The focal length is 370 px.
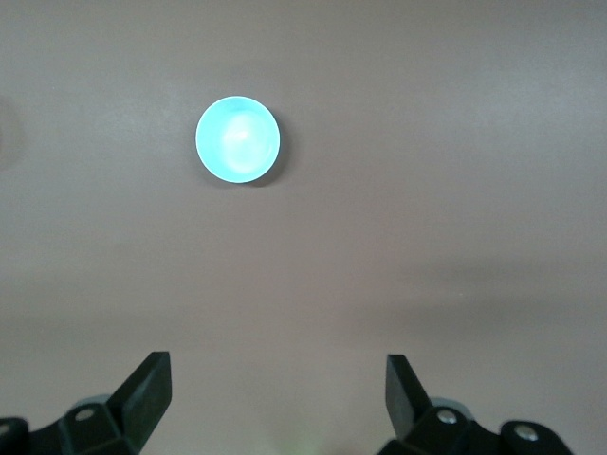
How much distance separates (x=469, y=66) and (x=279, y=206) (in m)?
0.34

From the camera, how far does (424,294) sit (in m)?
0.58

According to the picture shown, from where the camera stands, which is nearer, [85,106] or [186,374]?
[85,106]

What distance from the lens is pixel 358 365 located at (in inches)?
23.66

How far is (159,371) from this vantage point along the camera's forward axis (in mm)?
139

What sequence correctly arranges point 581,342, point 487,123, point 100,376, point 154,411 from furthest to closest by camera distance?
point 100,376 → point 581,342 → point 487,123 → point 154,411

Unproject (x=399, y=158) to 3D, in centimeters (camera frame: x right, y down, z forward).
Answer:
(14.1, -10.5, 55.1)

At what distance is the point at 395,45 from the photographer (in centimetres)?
52.7

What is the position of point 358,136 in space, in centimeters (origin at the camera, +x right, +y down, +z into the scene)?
(7.9, -13.8, 54.8)

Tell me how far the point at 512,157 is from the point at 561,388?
0.38 metres

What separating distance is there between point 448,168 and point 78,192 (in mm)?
576

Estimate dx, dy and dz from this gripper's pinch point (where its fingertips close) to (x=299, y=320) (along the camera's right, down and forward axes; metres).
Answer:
(0.000, 0.089, 0.430)

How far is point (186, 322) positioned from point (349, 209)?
324mm

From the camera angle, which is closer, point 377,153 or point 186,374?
point 377,153

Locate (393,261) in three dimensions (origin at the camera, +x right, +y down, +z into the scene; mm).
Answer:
(136, 50, 573)

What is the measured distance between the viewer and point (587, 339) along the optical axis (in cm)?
57.9

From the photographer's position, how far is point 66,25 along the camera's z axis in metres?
0.54

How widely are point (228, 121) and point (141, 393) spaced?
47.6 cm

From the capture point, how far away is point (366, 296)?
22.96 inches

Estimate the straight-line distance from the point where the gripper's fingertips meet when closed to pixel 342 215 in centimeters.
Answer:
41.6

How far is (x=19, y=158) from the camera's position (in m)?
0.57

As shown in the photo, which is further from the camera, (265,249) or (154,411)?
(265,249)

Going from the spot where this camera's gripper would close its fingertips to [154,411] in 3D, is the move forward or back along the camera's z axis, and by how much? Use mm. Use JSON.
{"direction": "back", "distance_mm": 30}

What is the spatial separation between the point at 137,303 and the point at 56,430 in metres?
0.54

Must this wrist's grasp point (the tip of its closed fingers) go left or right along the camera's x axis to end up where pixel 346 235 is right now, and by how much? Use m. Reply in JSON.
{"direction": "right", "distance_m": 0.074}

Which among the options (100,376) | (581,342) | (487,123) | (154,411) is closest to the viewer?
(154,411)

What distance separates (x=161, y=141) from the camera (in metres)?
0.56
